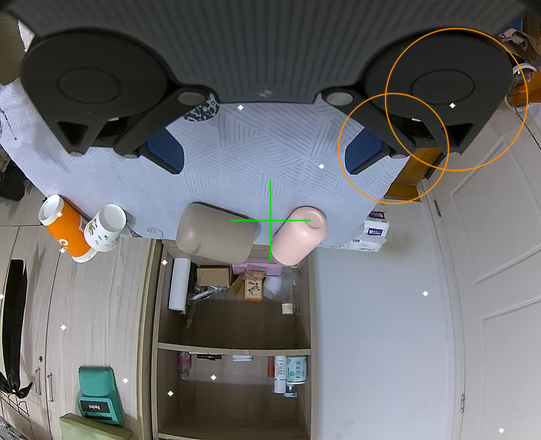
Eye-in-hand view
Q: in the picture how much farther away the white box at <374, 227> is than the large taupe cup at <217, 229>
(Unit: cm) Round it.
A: 56
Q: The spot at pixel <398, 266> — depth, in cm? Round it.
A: 119
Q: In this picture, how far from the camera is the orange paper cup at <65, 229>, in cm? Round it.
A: 34
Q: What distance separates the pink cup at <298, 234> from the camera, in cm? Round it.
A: 35
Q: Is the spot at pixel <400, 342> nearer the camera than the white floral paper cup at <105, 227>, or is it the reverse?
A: white floral paper cup at <105, 227>
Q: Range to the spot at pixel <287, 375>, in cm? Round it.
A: 66
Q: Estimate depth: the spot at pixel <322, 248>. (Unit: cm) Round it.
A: 119
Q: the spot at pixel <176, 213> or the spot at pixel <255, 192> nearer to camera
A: spot at pixel <255, 192>
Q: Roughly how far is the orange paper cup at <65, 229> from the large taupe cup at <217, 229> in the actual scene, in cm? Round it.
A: 29
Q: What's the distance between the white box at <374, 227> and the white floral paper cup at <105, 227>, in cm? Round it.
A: 89
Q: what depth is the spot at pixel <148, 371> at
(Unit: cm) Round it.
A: 59
